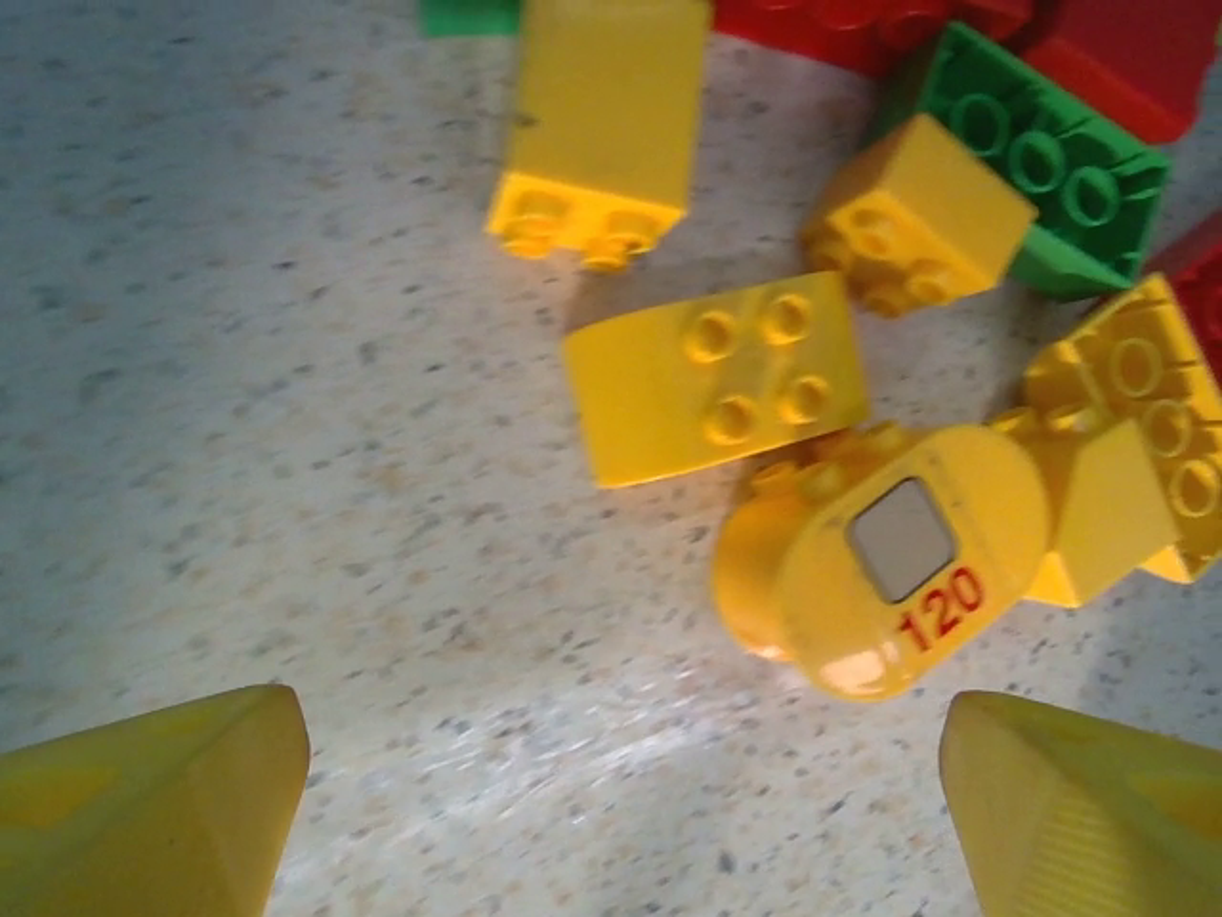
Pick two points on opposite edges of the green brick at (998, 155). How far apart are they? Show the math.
Physical size: about 6.8 cm
Endpoints: (889, 84), (1144, 252)
Size in the image = sqrt((1144 - 889)^2 + (252 - 84)^2) = 305 px
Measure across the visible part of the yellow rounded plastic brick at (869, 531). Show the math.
Physical size: about 4.4 cm
Endpoints: (815, 461), (959, 646)
Size in the image = sqrt((959 - 815)^2 + (646 - 461)^2) = 234 px
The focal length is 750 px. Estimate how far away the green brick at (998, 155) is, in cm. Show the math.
Distance from the camera = focal length * physical size / size in the image = 750 * 6.8 / 305 = 16.7 cm
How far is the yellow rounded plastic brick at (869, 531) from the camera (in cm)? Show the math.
Distance from the camera = focal length * physical size / size in the image = 750 * 4.4 / 234 = 14.1 cm
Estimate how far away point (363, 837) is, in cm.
14.3
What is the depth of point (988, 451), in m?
0.142
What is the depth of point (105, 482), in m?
0.131
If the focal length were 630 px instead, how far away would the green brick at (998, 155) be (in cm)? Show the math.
Distance from the camera = focal length * physical size / size in the image = 630 * 6.8 / 305 = 14.0 cm
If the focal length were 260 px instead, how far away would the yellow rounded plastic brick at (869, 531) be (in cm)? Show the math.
Distance from the camera = focal length * physical size / size in the image = 260 * 4.4 / 234 = 4.9 cm
